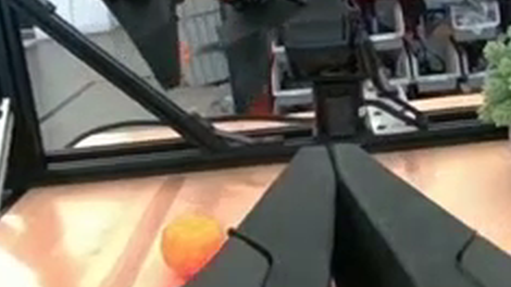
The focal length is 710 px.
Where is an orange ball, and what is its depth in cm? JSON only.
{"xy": [194, 233], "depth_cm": 53.7}
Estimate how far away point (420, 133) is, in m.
0.743
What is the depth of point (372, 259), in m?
0.077
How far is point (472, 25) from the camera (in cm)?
218.5
